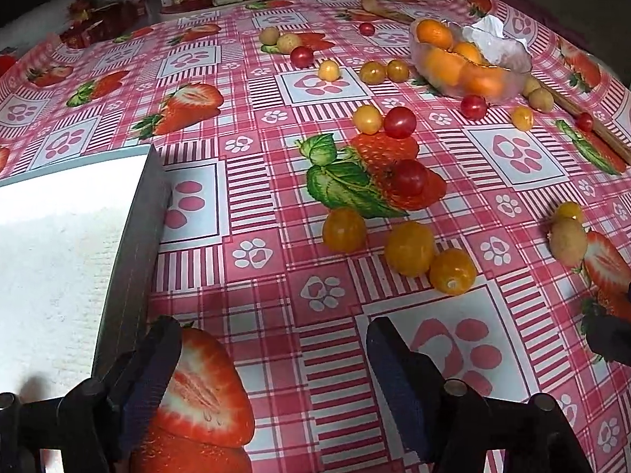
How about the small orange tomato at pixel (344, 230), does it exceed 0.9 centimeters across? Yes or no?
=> yes
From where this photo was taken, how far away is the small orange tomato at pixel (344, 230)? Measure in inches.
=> roughly 5.9 inches
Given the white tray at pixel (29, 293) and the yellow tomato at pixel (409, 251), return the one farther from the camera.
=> the white tray
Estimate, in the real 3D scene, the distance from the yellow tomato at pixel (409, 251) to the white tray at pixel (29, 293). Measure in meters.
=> roughly 0.210 meters
